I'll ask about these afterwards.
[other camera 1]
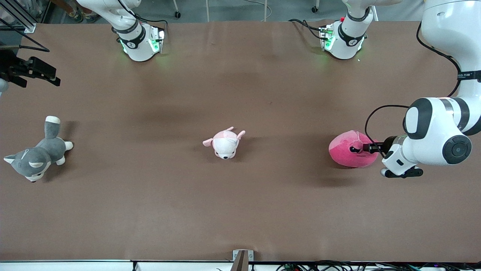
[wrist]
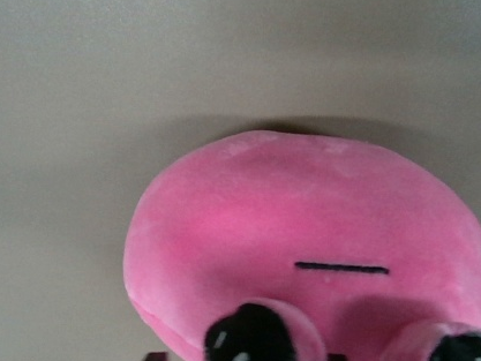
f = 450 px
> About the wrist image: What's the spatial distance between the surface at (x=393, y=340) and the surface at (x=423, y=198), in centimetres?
approximately 6.2 centimeters
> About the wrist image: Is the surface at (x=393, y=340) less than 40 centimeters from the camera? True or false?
true
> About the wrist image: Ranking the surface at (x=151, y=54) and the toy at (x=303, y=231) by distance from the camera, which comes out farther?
the surface at (x=151, y=54)
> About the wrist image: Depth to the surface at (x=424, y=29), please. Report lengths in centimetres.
approximately 24.9 centimeters
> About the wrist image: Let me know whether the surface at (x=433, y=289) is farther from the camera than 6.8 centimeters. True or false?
true
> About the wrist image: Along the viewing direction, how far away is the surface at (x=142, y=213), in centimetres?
approximately 21.5 centimeters
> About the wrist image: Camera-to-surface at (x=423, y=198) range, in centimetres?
approximately 18.3 centimeters
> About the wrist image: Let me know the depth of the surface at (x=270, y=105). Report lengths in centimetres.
approximately 27.1 centimeters
